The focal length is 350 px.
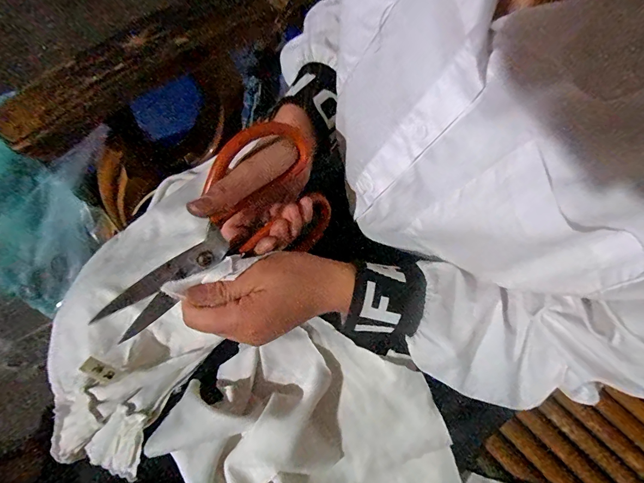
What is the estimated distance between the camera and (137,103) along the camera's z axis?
1.514ft

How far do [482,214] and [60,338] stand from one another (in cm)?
45.4

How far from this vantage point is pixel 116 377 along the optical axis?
347mm

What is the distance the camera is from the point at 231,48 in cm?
49.2

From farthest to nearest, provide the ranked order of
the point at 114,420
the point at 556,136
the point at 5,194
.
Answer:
the point at 5,194
the point at 114,420
the point at 556,136

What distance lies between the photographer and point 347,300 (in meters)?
0.28

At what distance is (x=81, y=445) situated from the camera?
338 mm

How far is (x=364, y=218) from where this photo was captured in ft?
1.16

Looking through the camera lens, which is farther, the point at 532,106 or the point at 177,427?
the point at 177,427

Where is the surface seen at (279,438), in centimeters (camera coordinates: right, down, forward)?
(-3.6, 16.3, 29.4)

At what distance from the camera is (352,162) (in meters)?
0.32

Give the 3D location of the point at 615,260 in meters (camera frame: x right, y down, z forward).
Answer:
(0.153, 0.010, 0.185)

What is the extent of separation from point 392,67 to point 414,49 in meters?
0.02

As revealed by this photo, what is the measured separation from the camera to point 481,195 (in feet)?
0.72

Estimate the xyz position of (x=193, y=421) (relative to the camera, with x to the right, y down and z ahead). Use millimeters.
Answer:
(-111, 156, 306)

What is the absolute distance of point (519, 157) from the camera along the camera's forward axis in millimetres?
201

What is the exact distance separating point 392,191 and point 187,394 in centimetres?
26.1

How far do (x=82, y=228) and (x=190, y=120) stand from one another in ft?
1.18

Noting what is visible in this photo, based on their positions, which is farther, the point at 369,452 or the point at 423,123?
the point at 369,452

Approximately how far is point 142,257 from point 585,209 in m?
0.42

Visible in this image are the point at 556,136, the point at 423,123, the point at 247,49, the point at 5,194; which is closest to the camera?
the point at 556,136

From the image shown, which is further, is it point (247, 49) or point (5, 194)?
point (5, 194)

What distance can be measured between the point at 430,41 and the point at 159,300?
0.26 meters
